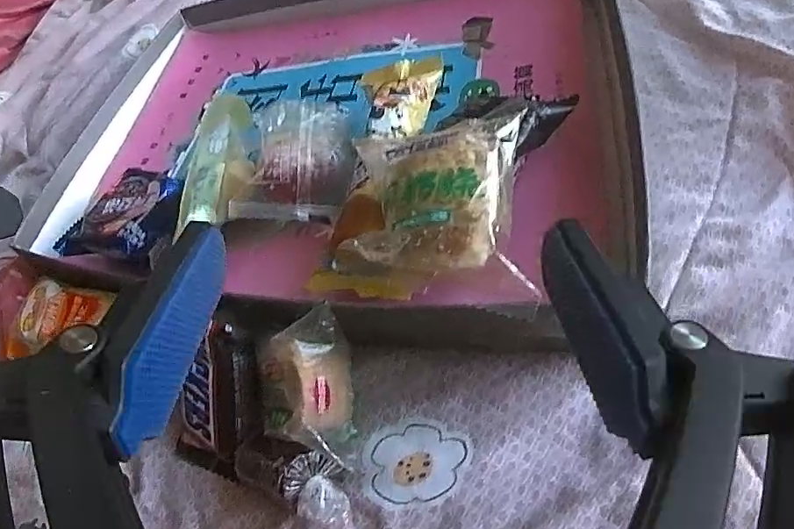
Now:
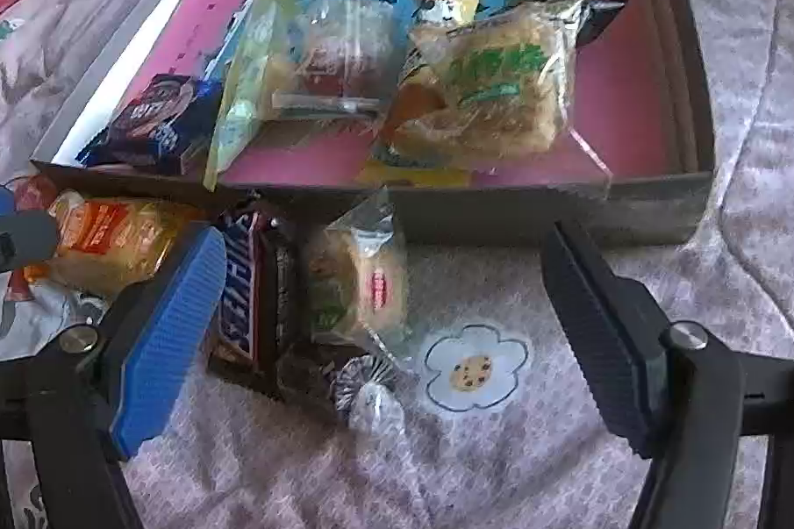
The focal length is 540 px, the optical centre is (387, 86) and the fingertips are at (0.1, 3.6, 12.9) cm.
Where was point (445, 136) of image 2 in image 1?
[381, 257]
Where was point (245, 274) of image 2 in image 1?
[203, 372]
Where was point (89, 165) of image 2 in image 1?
[65, 255]
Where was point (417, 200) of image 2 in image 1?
[358, 313]
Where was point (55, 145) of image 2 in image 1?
[34, 232]
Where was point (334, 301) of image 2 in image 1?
[283, 403]
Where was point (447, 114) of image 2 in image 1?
[384, 235]
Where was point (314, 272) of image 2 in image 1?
[266, 374]
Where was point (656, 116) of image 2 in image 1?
[602, 218]
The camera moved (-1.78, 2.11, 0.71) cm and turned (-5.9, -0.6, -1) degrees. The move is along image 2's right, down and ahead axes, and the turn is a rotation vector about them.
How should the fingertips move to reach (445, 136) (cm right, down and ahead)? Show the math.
In image 1: (381, 257)
Lens distortion: small
With the camera's turn undone = (381, 257) rotated by (5.9, 0.6, 1) degrees = (384, 197)
Shift in x = 384 - 445 = -61 px
Pixels from centre = 384 - 387 = -3 px
Depth = (focal length · move right - pixels from centre · move ahead) / shift = (540 · (-1.78) - (-3) · 0.71) / (-61) = (-961.2 - (-2.13)) / (-61) = -959.07 / (-61) = 15.7 cm
Right of the camera = (x - centre x) · depth / focal length = (445 - 387) · 15.7 / 540 = 1.7 cm
Down from the camera = (y - centre y) · depth / focal length = (136 - 86) · 15.7 / 540 = 1.5 cm
From the fingertips = (right, down, depth) - fingertips = (1.7, 1.5, 15.7) - (0.1, 3.6, 12.9) = (1.6, -2.1, 2.8) cm
Is that point where the fingertips would close? no
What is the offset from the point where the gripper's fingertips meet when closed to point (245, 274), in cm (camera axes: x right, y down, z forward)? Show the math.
In image 1: (203, 372)
Lens distortion: too large to triangulate
Depth by eye ≈ 16.8 cm
Right of the camera ≈ -4.7 cm
Down from the camera ≈ 6.3 cm
From the fingertips = (right, down, depth) - fingertips = (-4.7, 6.3, 16.8) - (0.1, 3.6, 12.9) = (-4.8, 2.7, 3.9) cm
Is that point where the fingertips would close? no
